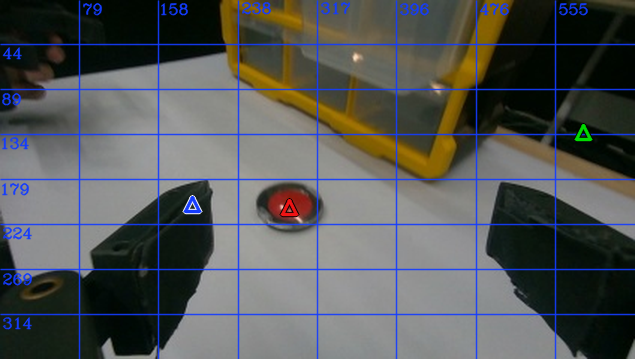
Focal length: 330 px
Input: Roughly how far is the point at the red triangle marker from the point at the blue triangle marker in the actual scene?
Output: 21.3 centimeters
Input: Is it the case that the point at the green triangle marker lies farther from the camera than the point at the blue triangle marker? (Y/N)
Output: Y
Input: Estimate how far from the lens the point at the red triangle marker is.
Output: 29.4 centimeters
